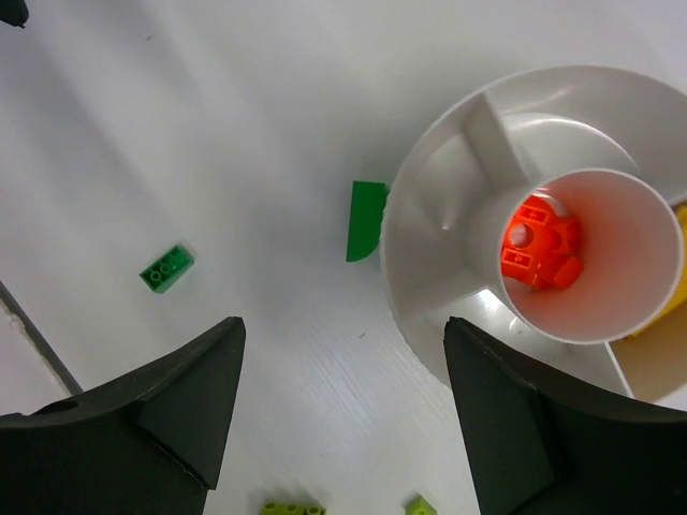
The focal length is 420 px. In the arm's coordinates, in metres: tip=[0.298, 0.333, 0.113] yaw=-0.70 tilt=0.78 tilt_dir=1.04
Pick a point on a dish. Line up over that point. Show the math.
Dish: at (413, 290)
Spot straight below the gripper: (376, 277)
Offset right in the image ≈ 0.025 m
Offset up in the image ≈ 0.005 m (measured parallel to the ground, though from here the point appears below the landing spot)
Image right, in the arm's axes = (cos(yaw), sin(yaw)) = (cos(-0.70), sin(-0.70)) = (0.765, -0.644)
Image up, in the arm's axes = (-sin(yaw), cos(yaw)) = (0.644, 0.765)
Move = offset right × image right + offset up × image up = 0.025 × (0.765, -0.644) + 0.005 × (0.644, 0.765) = (0.022, -0.012) m
New position = tip + move = (0.298, 0.333) + (0.022, -0.012) = (0.320, 0.321) m
Distance to move = √(0.022² + (-0.012)²) = 0.025 m
Lined up to begin with (within 0.02 m)? 0.025 ≥ 0.02, so no
